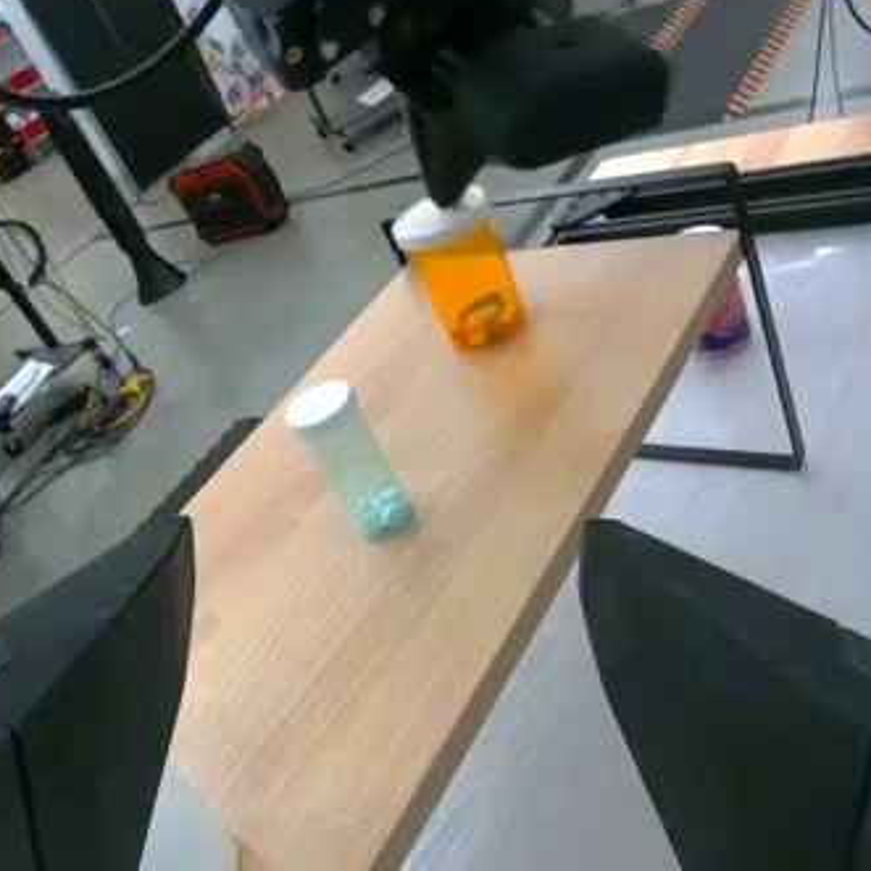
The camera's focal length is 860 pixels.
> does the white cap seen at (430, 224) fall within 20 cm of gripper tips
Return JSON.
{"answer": false}
